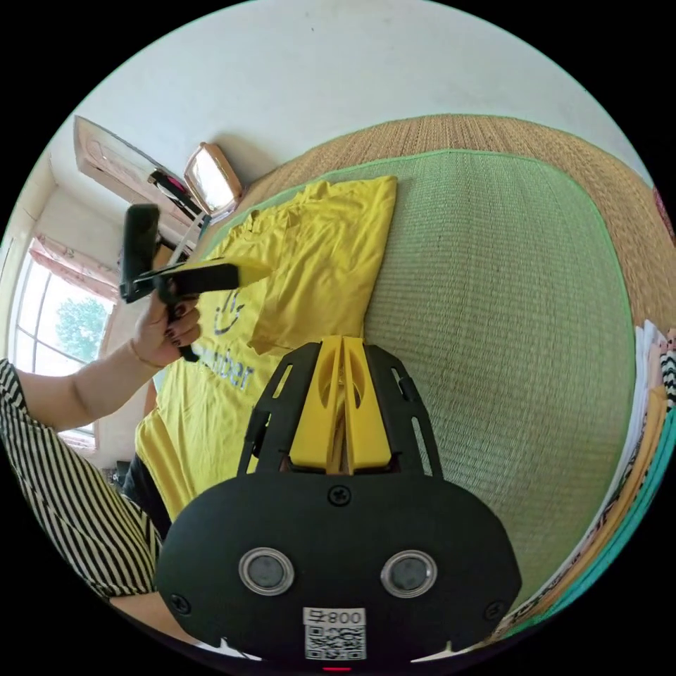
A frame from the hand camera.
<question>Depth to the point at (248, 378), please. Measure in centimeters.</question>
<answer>23</answer>
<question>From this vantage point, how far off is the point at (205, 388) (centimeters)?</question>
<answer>29</answer>
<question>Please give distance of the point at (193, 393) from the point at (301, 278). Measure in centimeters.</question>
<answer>30</answer>
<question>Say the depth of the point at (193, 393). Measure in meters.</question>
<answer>0.31</answer>
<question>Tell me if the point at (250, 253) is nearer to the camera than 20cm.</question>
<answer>no</answer>
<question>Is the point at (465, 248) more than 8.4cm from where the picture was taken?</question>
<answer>yes</answer>
